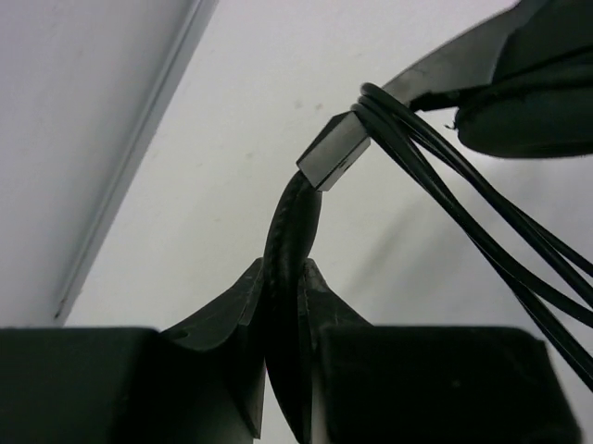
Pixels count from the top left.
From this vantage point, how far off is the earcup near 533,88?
0.096 m
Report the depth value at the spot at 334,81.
0.413 m
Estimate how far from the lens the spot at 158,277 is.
0.539 m
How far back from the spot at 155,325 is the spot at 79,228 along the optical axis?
0.083 m
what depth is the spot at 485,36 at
0.101 m
